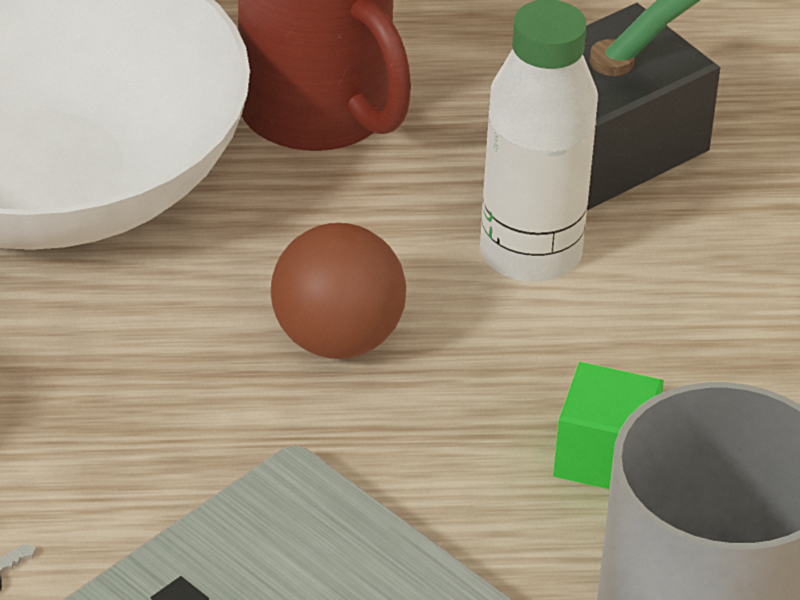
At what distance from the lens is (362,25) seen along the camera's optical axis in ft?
4.598

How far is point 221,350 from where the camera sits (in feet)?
4.409

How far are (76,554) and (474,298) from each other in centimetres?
22.2

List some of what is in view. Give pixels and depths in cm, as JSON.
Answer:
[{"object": "mug", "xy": [323, 71], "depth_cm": 141.0}, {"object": "cube", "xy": [597, 420], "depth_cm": 127.1}]

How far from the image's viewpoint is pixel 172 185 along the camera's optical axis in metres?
1.341

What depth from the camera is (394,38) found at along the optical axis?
137.8 centimetres

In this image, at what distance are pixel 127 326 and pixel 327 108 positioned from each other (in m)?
0.147

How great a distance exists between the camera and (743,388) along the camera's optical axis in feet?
3.984

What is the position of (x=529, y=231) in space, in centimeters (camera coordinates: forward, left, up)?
(136.3, -5.5, 2.9)

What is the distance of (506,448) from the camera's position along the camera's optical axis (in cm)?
130.7

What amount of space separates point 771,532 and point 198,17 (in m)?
0.369

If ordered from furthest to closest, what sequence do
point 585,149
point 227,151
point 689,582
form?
1. point 227,151
2. point 585,149
3. point 689,582

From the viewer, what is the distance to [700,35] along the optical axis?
4.964 ft

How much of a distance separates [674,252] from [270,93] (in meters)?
0.194

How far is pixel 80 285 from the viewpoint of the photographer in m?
1.370

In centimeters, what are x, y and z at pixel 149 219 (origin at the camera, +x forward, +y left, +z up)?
(136.5, 10.7, 3.4)

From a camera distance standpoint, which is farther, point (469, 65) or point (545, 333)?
point (469, 65)

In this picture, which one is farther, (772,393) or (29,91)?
(29,91)
